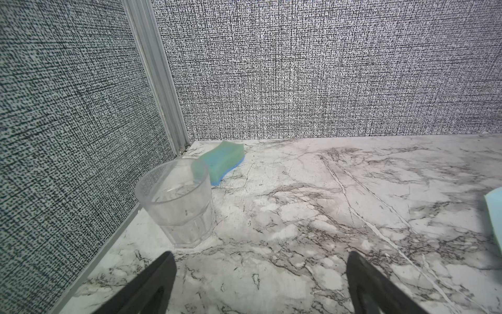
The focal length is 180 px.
Prompt: Would moving the gripper 40 centimetres in its pointing direction leave it still before the teal sponge block at x=222, y=158?
Response: no

Prompt: Where does the teal sponge block at x=222, y=158 sit, left or right, with respect to the gripper?
Response: left

